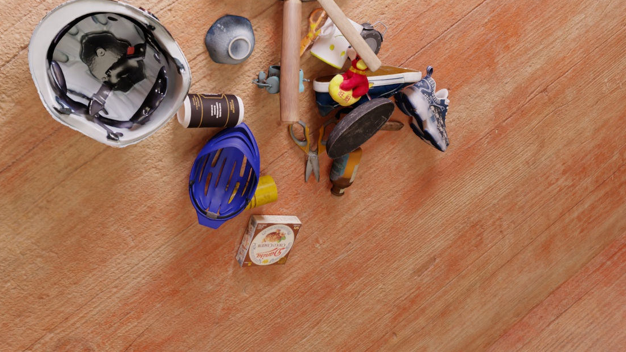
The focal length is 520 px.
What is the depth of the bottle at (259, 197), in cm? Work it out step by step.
Edges: (230, 200), (276, 187)
True size ≈ 11.8 cm
Apparent size = √((276 − 230)² + (200 − 187)²) = 48 px
Distance = focal length × true size ÷ apparent size = 520 × 11.8 ÷ 48 = 127.8 cm
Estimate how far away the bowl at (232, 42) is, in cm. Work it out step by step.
Edges: (204, 39), (255, 39)
True size ≈ 10.3 cm
Apparent size = 255 − 204 = 51 px
Distance = focal length × true size ÷ apparent size = 520 × 10.3 ÷ 51 = 105.0 cm
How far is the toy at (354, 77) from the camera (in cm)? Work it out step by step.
Edges: (364, 60), (339, 104)
True size ≈ 11.2 cm
Apparent size = √((364 − 339)² + (104 − 60)²) = 51 px
Distance = focal length × true size ÷ apparent size = 520 × 11.2 ÷ 51 = 114.2 cm
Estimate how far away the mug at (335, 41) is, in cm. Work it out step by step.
Edges: (351, 19), (327, 64)
True size ≈ 11.2 cm
Apparent size = √((351 − 327)² + (64 − 19)²) = 51 px
Distance = focal length × true size ÷ apparent size = 520 × 11.2 ÷ 51 = 114.2 cm
